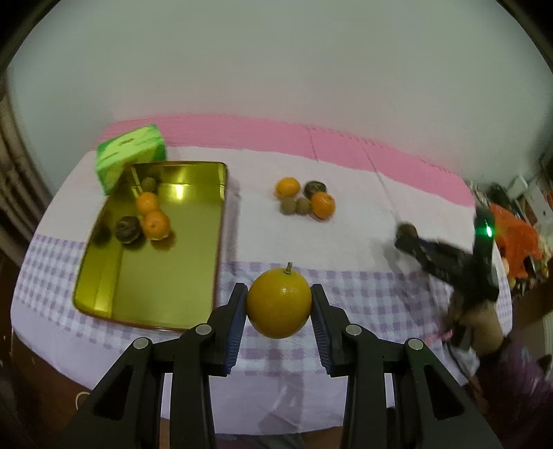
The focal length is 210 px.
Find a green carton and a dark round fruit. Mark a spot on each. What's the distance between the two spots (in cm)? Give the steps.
Green carton: pixel (142, 144), depth ≈ 28.3 cm
Dark round fruit: pixel (311, 187), depth ≈ 34.4 cm
Difference in the image plane ≈ 29.4 cm
Depth difference = 34.4 - 28.3 = 6.1 cm
Straight-line distance = √(difference in the image plane² + depth difference²) = √(29.4² + 6.1²) = 30.0 cm
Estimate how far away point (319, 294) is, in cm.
10.2
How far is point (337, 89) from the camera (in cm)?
41.6
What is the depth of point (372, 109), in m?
0.45
